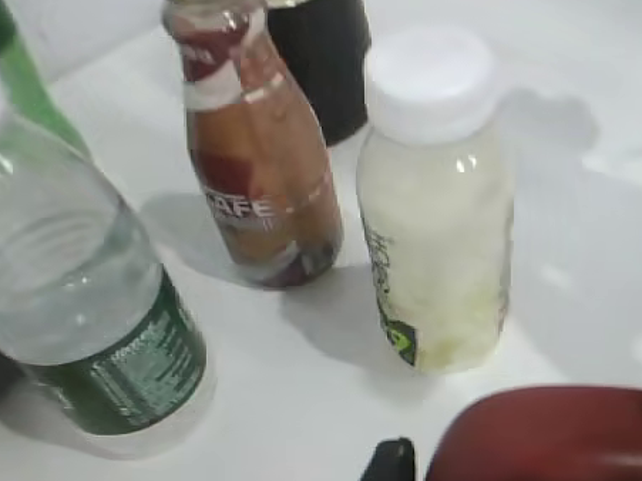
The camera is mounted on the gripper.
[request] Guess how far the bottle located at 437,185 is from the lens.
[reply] 21.6 cm
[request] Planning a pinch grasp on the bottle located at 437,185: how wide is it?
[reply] 5.0 cm
